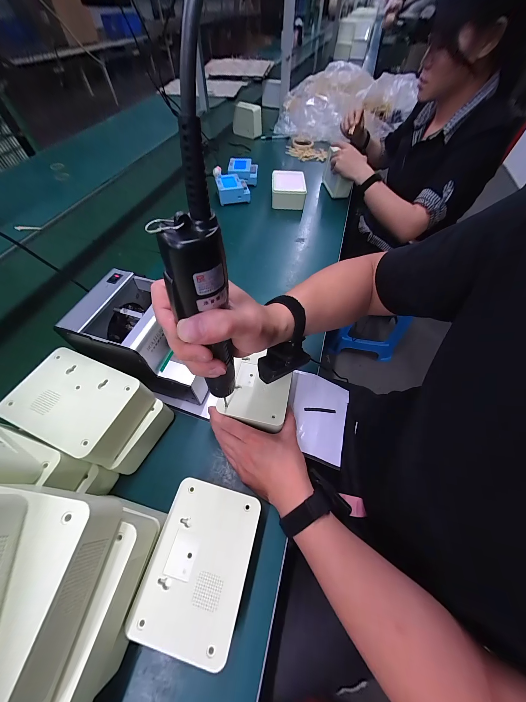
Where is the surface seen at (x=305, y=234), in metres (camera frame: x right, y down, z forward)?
(0.121, -0.335, 0.680)

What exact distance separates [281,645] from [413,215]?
37.43 inches

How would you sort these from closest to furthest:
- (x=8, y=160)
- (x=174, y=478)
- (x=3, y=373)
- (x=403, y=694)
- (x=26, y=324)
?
(x=403, y=694)
(x=174, y=478)
(x=3, y=373)
(x=26, y=324)
(x=8, y=160)

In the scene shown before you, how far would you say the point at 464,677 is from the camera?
190 millimetres

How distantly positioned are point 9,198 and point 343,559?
122.2 centimetres

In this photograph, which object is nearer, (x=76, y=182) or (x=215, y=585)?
(x=215, y=585)

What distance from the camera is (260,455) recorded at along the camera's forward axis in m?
0.309

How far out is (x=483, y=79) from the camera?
1.929 ft

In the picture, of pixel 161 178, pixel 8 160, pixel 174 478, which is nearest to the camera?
pixel 174 478

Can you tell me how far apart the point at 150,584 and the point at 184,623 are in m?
0.048

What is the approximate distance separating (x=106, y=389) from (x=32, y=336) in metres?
0.355

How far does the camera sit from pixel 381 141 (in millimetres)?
864

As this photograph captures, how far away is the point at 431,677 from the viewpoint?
19.3cm

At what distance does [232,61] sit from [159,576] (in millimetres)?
2895

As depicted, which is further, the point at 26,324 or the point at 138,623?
the point at 26,324

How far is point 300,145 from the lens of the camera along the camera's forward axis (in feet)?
3.303

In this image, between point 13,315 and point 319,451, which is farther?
point 13,315

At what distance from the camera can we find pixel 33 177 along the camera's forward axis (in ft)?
2.723

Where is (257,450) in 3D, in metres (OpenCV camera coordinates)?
(-0.008, 0.131, 0.312)

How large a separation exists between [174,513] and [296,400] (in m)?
0.230

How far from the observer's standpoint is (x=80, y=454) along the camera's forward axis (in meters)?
0.257

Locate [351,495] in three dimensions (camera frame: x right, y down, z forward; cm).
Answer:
(16.1, 26.1, 42.9)

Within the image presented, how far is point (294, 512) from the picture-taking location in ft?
0.921
